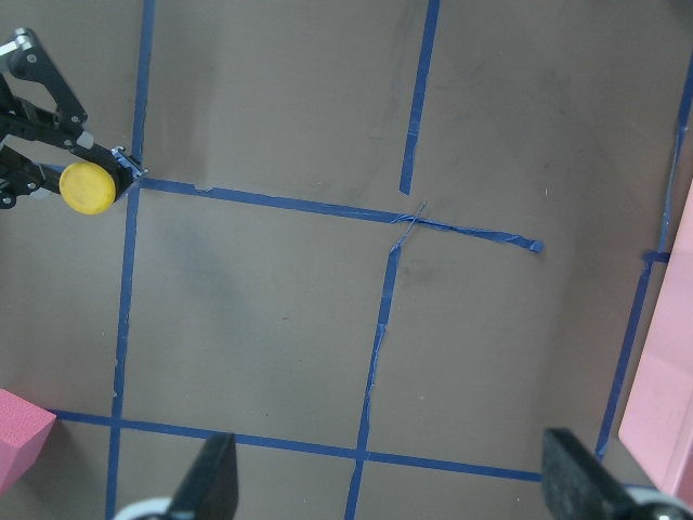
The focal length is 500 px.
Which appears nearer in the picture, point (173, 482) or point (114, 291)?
point (114, 291)

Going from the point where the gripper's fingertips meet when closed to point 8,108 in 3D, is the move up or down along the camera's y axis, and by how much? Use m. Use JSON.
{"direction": "up", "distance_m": 0.152}

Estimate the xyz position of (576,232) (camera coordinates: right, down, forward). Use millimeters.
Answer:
(210, -27, 461)

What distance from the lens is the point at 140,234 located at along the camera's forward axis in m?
0.461

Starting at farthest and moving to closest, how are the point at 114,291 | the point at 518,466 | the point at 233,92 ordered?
the point at 518,466, the point at 114,291, the point at 233,92

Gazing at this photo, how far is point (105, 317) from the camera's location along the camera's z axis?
47.5 cm

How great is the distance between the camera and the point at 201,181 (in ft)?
1.486

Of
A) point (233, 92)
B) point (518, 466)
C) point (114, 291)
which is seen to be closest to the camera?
point (233, 92)

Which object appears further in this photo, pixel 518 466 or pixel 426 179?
pixel 518 466

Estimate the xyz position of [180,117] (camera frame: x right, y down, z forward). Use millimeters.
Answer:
(-148, -127, 444)

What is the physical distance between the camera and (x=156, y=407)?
490mm

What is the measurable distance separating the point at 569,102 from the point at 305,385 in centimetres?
35.3

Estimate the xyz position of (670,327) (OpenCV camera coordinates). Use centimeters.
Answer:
(28.6, 5.8, 44.4)

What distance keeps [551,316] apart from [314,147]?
0.272 meters

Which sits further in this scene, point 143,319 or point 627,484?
point 627,484

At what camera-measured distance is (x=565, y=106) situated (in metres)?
0.442

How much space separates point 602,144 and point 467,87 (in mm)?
132

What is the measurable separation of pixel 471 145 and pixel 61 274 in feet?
1.296

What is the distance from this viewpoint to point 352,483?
0.504m

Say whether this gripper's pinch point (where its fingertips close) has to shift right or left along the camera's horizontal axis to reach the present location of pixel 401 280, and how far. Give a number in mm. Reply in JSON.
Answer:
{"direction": "right", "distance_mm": 38}

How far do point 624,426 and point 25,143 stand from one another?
61.8cm

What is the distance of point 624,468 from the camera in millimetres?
502

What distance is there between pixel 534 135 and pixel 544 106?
0.026 meters

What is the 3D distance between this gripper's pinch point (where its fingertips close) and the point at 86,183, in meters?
0.313

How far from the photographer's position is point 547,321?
18.73 inches

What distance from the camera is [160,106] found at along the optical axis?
442 millimetres

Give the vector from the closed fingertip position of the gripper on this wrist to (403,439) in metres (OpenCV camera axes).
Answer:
(0.043, 0.117, 0.335)
